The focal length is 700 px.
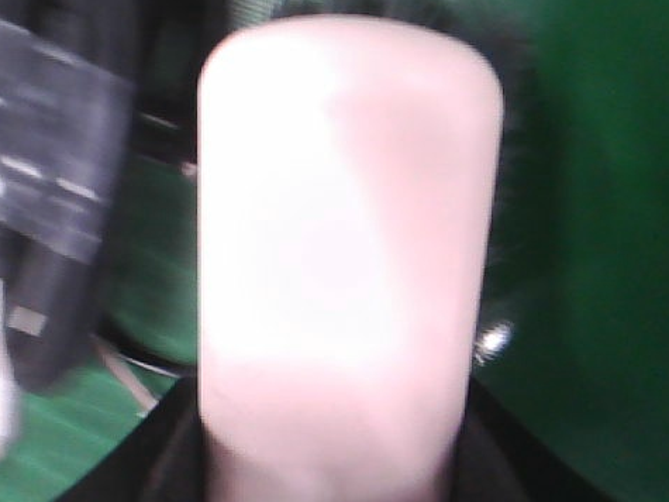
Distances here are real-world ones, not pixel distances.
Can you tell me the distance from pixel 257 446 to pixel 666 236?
89 mm

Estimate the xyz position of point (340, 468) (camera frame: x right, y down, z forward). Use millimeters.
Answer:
(1, 31, 98)

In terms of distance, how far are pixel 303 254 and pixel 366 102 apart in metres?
0.021

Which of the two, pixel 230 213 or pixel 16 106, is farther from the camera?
pixel 16 106

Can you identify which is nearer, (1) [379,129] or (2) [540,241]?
(1) [379,129]

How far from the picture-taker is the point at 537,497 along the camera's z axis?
0.265ft

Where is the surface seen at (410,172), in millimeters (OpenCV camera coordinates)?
(10, -10, 90)

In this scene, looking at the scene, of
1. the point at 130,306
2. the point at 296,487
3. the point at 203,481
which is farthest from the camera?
the point at 130,306

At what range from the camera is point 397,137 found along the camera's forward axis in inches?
3.48

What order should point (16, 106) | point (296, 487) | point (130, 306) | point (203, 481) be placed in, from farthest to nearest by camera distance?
point (130, 306) → point (16, 106) → point (203, 481) → point (296, 487)

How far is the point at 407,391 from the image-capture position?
0.314 feet

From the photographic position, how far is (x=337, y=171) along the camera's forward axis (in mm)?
88

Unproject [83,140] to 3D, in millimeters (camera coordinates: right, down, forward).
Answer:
(-47, -21, 130)

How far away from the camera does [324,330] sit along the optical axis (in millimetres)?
93

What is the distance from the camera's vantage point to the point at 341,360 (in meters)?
0.094

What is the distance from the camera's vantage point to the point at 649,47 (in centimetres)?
12.4

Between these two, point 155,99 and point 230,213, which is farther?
point 155,99

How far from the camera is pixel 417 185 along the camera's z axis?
3.55 inches

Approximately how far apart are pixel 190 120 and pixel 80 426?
9.4 centimetres

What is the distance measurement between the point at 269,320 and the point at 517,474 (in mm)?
37

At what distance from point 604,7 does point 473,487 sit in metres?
0.084

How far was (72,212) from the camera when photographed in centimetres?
13.6

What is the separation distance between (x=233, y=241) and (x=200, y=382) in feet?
0.081
